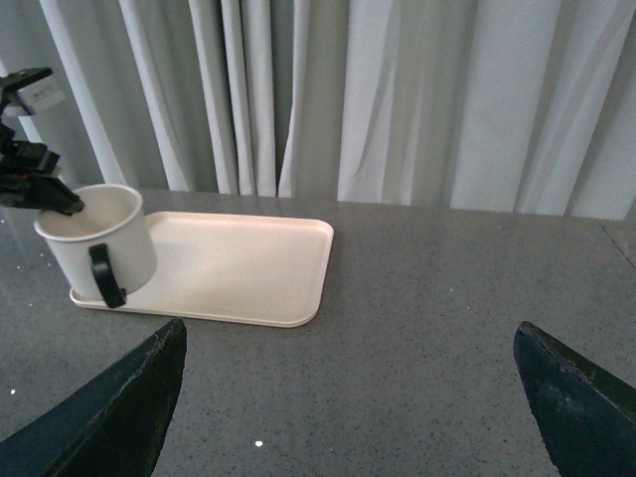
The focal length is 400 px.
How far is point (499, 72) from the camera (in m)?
0.517
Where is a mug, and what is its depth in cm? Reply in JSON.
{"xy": [102, 247], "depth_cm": 35.6}
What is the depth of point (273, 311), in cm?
45.7
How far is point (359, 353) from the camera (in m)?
0.403
